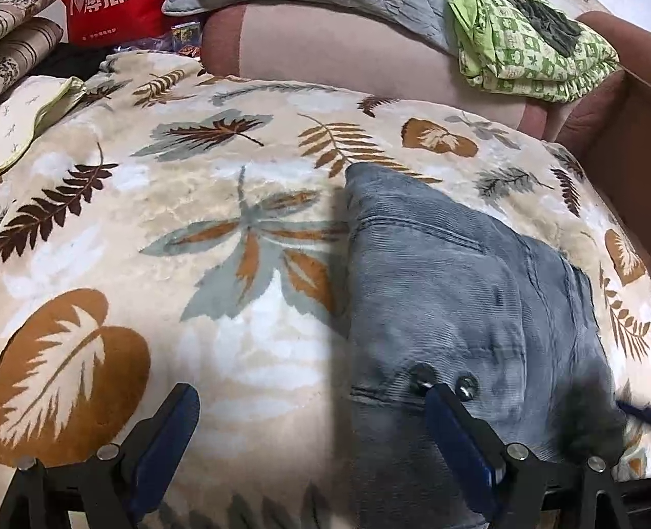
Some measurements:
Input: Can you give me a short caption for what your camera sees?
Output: Two robot grippers work over a folded grey denim garment on a leaf-print cover.
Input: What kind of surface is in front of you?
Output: A leaf-patterned fabric cover
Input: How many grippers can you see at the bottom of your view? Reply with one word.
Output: Two
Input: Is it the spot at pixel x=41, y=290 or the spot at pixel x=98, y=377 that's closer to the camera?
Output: spot at pixel x=98, y=377
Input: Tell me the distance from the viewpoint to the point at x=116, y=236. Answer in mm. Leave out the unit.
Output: 199
